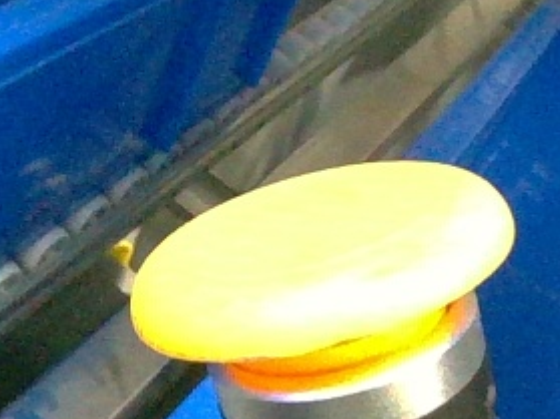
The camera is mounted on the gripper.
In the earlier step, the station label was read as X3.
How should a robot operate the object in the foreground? Press straight down on its cap
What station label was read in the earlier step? X3
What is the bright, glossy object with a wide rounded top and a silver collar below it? A mushroom-head push button
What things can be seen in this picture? A yellow push button, blue panels, metal rails
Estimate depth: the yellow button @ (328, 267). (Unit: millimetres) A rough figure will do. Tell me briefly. Its depth is about 74 mm.
